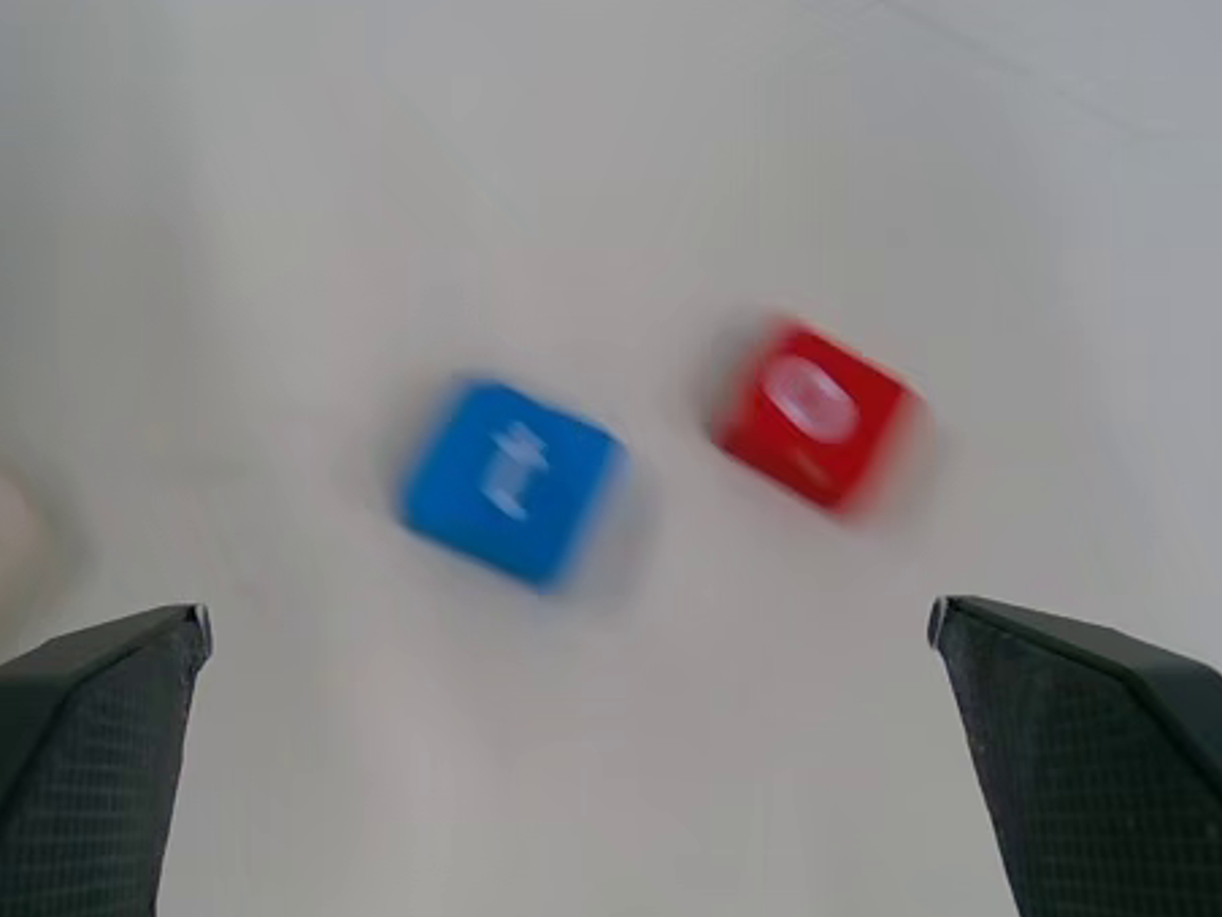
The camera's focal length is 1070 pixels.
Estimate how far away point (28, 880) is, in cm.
6.6
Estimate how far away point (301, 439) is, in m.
0.20
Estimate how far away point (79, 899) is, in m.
0.07
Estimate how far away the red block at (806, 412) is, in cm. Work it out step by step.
True size ≈ 3.2 cm
Edges: (743, 379), (888, 456)
Size in the image = sqrt((888 - 743)^2 + (456 - 379)^2) = 164 px
Distance = focal length * true size / size in the image = 1070 * 3.2 / 164 = 20.9 cm
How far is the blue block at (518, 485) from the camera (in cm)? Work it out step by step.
True size ≈ 3.2 cm
Edges: (430, 445), (592, 518)
Size in the image = sqrt((592 - 430)^2 + (518 - 445)^2) = 178 px
Distance = focal length * true size / size in the image = 1070 * 3.2 / 178 = 19.2 cm
